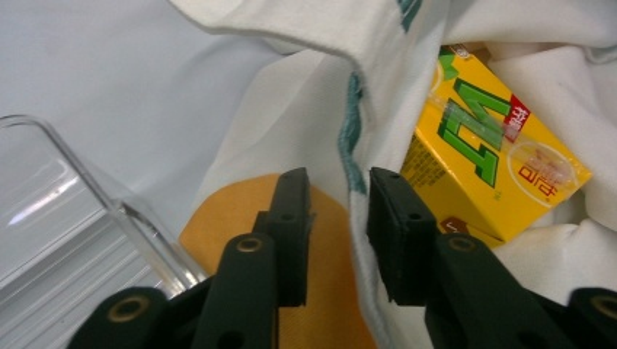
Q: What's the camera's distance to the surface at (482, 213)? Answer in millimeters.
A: The camera is 134 mm from the surface at (482, 213).
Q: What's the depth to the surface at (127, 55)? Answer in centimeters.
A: 20.2 cm.
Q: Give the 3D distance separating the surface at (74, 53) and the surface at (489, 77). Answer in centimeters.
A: My estimate is 24.7 cm.
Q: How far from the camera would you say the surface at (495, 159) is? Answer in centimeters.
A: About 14.3 cm from the camera.
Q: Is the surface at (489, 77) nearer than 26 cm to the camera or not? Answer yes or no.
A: yes
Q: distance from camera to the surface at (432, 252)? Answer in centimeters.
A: The surface at (432, 252) sits about 7.3 cm away.
